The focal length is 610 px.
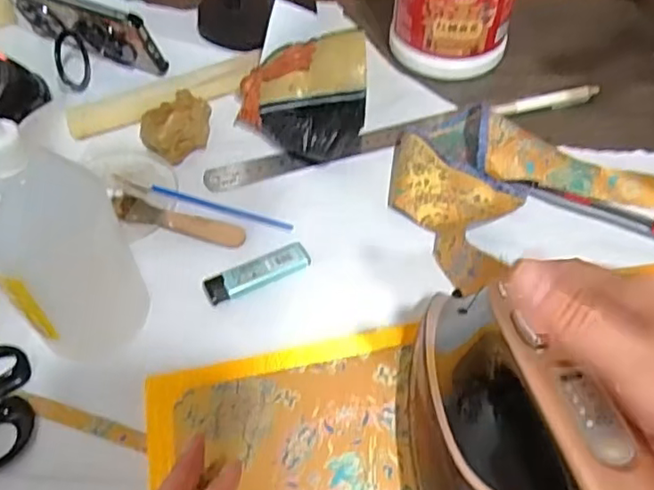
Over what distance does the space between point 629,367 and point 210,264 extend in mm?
317

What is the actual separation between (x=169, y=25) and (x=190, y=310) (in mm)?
368

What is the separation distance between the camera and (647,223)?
0.480 meters

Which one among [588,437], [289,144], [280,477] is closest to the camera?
[588,437]

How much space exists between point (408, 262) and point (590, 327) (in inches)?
9.41

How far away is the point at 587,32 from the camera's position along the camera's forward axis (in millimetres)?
635

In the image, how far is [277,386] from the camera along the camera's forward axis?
399 mm

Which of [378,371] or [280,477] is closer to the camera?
[280,477]

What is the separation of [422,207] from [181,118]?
8.49 inches

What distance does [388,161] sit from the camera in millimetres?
539

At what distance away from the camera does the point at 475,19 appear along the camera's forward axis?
550mm

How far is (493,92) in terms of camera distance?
0.595 metres

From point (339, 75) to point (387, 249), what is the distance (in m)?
0.155

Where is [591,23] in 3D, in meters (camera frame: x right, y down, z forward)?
(0.280, -0.235, 0.645)

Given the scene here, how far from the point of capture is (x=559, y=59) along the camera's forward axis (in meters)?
0.611

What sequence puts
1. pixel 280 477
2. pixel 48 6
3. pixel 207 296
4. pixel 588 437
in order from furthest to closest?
pixel 48 6 → pixel 207 296 → pixel 280 477 → pixel 588 437

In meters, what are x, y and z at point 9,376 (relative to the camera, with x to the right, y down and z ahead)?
(-0.215, 0.089, 0.412)

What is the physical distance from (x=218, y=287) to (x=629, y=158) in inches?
14.49

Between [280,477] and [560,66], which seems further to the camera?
[560,66]

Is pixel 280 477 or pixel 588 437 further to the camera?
pixel 280 477

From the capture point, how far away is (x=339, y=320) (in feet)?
1.431

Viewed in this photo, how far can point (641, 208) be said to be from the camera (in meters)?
0.491

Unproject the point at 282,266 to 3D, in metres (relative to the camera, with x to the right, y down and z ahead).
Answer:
(-0.034, 0.016, 0.455)
